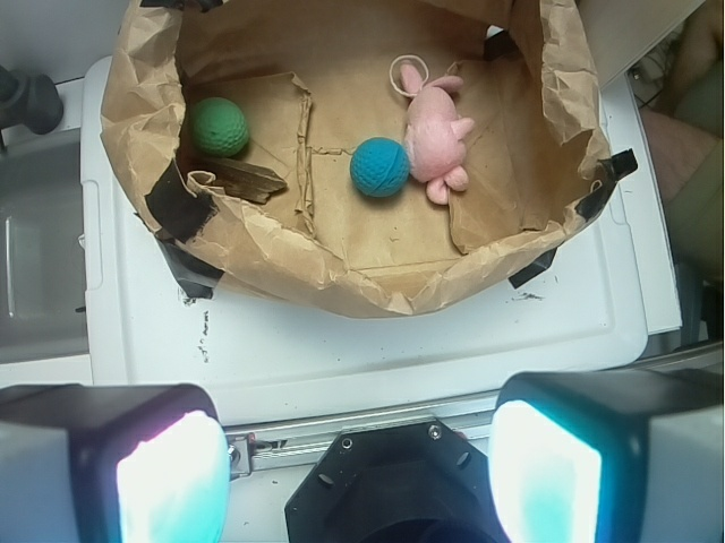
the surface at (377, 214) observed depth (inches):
10.8
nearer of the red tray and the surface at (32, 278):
Red tray not found
